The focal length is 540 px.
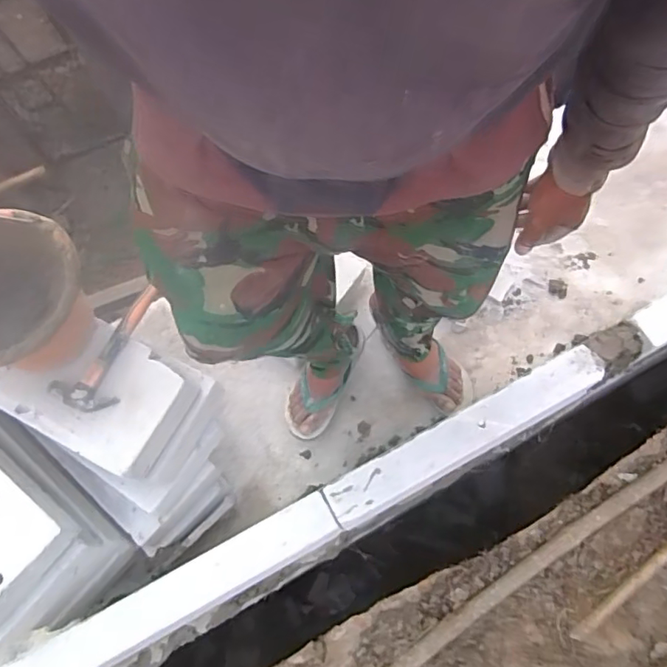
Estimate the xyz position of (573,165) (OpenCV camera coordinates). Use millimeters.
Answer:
(241, -168, 536)

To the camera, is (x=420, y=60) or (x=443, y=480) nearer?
(x=420, y=60)

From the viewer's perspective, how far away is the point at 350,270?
1303 mm

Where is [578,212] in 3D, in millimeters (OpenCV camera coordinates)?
(292, -144, 634)

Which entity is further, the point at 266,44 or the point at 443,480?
the point at 443,480

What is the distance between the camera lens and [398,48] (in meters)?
0.256

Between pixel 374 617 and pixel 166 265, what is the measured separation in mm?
1266

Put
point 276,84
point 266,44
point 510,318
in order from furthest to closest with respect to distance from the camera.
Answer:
point 510,318, point 276,84, point 266,44

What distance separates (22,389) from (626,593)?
63.36 inches

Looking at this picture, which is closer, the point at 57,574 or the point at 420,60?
the point at 420,60

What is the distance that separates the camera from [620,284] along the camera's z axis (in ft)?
4.381

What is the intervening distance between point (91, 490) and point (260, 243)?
0.756 m

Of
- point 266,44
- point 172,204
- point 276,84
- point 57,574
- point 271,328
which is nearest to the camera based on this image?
point 266,44

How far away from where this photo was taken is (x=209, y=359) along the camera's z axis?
0.750 metres

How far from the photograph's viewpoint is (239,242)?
1.985 feet

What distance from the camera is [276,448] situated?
1.249m

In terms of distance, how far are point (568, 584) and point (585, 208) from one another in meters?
1.313

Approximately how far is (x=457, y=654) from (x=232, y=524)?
80.0cm

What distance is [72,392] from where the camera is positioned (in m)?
0.894

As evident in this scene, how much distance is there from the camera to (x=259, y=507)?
3.944 ft

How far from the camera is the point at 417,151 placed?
360mm

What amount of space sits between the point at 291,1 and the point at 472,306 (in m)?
0.614

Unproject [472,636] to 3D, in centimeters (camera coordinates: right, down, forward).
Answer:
(39.4, 85.7, 148.7)
